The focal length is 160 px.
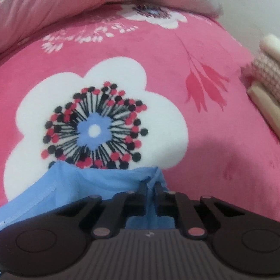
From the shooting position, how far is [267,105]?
0.794ft

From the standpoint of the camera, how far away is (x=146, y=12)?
362 millimetres

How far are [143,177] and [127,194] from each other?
2.05 inches

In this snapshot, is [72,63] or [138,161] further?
[72,63]

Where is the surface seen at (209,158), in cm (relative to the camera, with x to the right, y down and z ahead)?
(8.8, 2.3, 19.1)

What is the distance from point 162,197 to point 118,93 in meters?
0.154

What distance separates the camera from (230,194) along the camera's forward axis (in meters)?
0.174

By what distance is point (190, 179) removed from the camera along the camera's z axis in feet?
0.572

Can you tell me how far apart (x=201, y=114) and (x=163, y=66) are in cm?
10.5

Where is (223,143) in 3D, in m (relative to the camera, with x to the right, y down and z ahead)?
(0.119, 0.005, 0.205)

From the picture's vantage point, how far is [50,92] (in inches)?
7.44

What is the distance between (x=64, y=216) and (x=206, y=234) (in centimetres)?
6.6

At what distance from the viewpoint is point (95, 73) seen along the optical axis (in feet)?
0.705

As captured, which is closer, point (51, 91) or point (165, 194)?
point (165, 194)

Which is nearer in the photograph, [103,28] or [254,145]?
[254,145]

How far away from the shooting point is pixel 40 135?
163mm

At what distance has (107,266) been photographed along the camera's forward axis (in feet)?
0.129

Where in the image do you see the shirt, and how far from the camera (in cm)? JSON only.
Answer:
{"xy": [105, 178], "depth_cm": 14.2}
